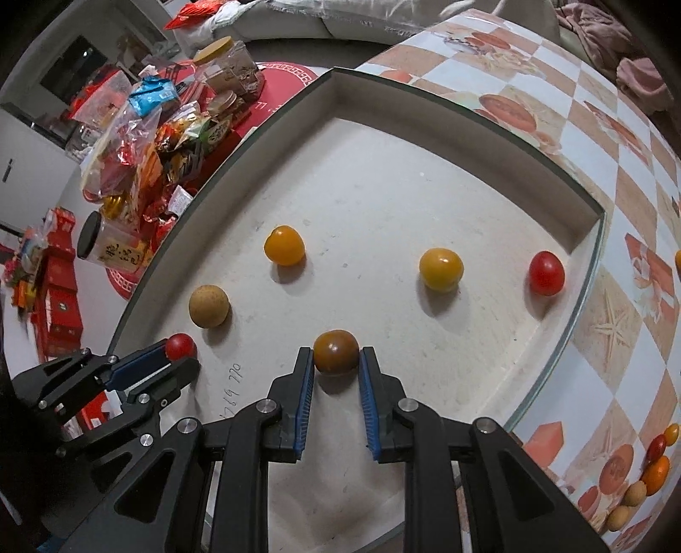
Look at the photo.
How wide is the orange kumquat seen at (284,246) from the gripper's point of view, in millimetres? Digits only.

22

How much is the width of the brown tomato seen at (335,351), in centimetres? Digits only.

2.1

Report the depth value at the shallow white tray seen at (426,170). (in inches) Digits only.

5.7

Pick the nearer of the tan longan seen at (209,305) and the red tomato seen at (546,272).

red tomato

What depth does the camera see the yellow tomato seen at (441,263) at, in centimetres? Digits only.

11.1

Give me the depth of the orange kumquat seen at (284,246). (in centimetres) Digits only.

13.5

